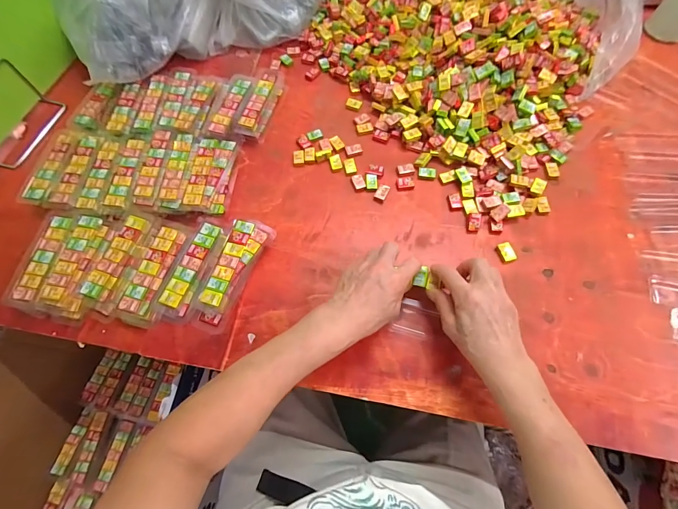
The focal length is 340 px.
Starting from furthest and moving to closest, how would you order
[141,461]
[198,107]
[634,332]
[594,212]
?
[198,107] > [594,212] > [634,332] > [141,461]

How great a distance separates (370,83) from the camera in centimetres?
57.7

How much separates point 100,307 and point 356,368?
0.348 meters

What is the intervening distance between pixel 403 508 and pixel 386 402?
3.97 inches

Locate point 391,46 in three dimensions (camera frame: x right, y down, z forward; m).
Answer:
(0.092, -0.366, 0.589)

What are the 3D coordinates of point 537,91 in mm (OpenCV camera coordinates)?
(306, -250, 516)

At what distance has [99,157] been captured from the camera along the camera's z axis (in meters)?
0.518

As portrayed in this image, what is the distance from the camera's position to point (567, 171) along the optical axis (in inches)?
20.23

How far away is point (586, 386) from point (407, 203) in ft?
1.045

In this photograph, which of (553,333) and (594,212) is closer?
(553,333)

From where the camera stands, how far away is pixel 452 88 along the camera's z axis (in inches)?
20.81

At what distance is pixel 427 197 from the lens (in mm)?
508

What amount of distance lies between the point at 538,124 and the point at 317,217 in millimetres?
370

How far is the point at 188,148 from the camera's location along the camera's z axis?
52.2cm

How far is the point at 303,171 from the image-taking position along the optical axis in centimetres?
53.6

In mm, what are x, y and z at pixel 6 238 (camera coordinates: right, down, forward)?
(-492, -24, 497)

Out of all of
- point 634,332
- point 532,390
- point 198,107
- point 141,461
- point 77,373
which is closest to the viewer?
point 141,461

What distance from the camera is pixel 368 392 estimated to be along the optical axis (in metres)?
0.402

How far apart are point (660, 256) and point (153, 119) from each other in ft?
2.547

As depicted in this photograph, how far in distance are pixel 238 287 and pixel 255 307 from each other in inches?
1.39

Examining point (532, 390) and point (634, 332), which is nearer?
point (532, 390)

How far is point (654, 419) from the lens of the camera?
1.250ft

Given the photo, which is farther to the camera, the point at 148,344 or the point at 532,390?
the point at 148,344
